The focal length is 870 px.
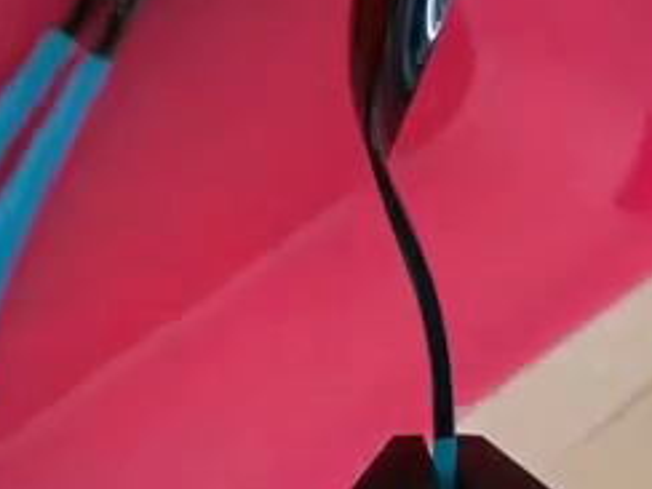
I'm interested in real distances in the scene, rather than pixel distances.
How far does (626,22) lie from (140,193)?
98 mm

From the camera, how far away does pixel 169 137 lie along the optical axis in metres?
0.178

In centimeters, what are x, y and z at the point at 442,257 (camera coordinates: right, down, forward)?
(2.4, 0.3, 18.1)

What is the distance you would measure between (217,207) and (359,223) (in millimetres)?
33

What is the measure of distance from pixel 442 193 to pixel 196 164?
5.4 centimetres

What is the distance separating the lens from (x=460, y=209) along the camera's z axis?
0.620 feet

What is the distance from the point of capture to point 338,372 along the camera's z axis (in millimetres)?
174

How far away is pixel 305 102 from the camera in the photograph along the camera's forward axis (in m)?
0.187

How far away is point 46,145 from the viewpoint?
0.166 metres

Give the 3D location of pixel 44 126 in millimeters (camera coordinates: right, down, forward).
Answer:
(-52, -21, 165)

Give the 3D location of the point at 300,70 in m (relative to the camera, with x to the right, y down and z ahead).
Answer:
(-0.005, -0.035, 0.184)

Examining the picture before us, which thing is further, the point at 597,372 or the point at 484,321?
the point at 597,372

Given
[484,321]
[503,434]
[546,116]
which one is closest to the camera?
[484,321]

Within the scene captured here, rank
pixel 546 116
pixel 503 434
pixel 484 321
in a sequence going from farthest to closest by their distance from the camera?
pixel 503 434 → pixel 546 116 → pixel 484 321

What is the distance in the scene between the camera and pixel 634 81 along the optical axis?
15.8 cm

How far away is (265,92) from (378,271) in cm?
4.6

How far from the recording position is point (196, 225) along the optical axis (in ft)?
0.619

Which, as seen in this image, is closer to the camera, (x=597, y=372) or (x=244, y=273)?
(x=244, y=273)

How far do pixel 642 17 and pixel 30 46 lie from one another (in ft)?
0.350

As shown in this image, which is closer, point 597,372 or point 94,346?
point 94,346

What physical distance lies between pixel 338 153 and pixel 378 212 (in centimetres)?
1.7

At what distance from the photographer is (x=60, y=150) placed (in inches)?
6.60

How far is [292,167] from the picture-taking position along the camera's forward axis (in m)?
0.192
